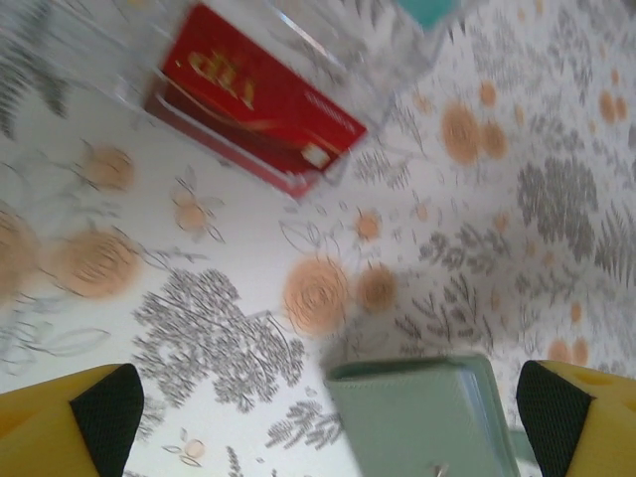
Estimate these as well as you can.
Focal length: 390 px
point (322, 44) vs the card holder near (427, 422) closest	The card holder near (427, 422).
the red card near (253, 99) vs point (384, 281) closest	The red card near (253, 99).
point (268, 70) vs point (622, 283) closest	Point (268, 70).
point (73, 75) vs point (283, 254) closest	Point (73, 75).
